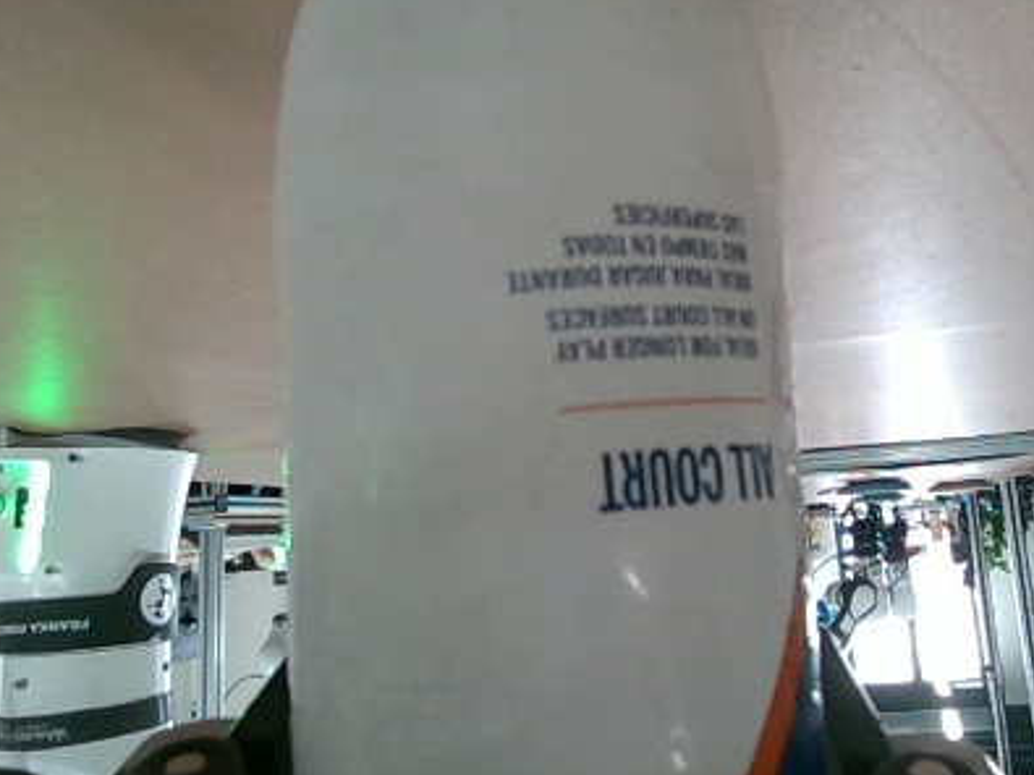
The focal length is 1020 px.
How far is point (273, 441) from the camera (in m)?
0.848
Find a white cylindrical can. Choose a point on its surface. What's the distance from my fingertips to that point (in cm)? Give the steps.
Where the fingertips would meet: pixel (572, 696), depth ≈ 16.4 cm
White cylindrical can: pixel (556, 726), depth ≈ 10.2 cm
Forward = object depth − fingertip depth = 10.2 − 16.4 = -6.2 cm
Right of the fingertips ≈ 0.2 cm
Down from the fingertips ≈ -2.0 cm
Distance = √(forward² + right² + down²) = √((-6.2)² + 0.2² + (-2.0)²) = 6.5 cm
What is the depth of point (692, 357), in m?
0.112
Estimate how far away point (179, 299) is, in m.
0.385
